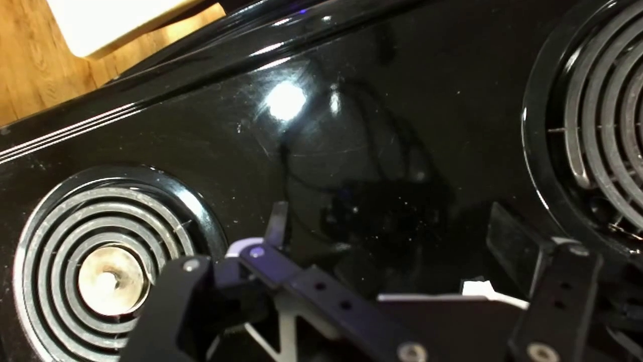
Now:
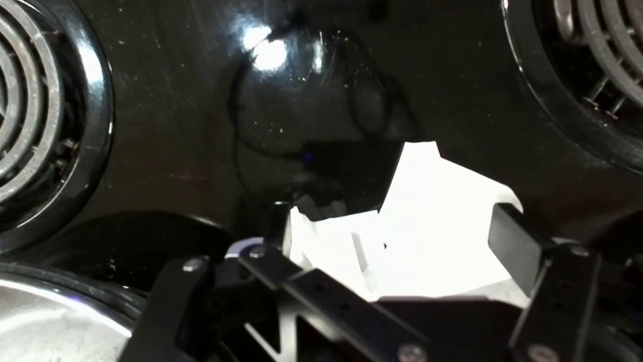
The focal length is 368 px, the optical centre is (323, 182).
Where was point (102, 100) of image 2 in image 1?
hidden
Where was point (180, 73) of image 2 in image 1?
hidden
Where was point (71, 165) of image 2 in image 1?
hidden
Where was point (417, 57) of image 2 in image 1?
[464, 212]
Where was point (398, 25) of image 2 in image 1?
[445, 189]
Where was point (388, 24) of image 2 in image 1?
[437, 190]
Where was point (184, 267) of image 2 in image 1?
on the gripper
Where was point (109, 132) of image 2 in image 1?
hidden
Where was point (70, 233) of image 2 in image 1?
out of view
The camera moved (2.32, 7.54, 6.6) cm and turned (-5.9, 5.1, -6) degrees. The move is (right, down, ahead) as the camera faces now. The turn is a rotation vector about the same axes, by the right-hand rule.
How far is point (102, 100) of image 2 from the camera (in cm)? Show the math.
Match in image 1: hidden, so can't triangulate
Depth by eye ~ 21.7 cm
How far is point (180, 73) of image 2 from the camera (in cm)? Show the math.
Match in image 1: hidden, so can't triangulate
Depth by eye ~ 21.7 cm
